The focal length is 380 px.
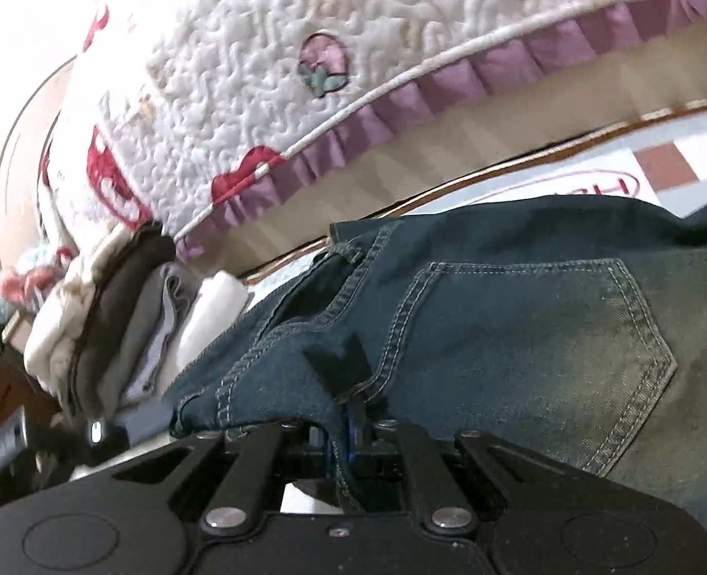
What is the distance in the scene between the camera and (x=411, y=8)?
0.284m

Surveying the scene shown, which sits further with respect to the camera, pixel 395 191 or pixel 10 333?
pixel 10 333

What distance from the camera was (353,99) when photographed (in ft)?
1.244

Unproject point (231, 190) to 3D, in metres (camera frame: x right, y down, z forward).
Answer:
(-0.177, -0.144, 0.529)

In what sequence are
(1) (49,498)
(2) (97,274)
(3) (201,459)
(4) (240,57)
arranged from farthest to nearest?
(2) (97,274) → (4) (240,57) → (3) (201,459) → (1) (49,498)

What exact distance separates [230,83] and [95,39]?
30.4 cm

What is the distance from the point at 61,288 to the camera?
405 mm

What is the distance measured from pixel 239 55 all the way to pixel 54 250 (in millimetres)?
818

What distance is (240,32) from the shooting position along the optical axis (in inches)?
13.71

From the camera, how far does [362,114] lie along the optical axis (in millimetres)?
389

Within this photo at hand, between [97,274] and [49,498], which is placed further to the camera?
[97,274]

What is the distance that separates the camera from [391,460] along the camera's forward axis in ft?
0.286

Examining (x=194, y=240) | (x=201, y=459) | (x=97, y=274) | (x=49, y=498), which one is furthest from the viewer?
(x=194, y=240)

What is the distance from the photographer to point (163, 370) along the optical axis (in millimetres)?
451

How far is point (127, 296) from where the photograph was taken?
1.538ft

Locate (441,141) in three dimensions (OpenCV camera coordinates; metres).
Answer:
(0.096, -0.160, 0.389)

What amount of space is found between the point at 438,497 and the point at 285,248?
56.1cm

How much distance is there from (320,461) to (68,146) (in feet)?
2.796

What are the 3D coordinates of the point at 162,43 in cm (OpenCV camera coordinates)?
(-24.0, -32.5, 37.8)

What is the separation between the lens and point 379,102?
37.3 centimetres

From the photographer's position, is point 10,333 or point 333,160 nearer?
point 333,160

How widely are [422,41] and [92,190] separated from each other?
0.693 metres

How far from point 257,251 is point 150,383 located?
0.925 ft
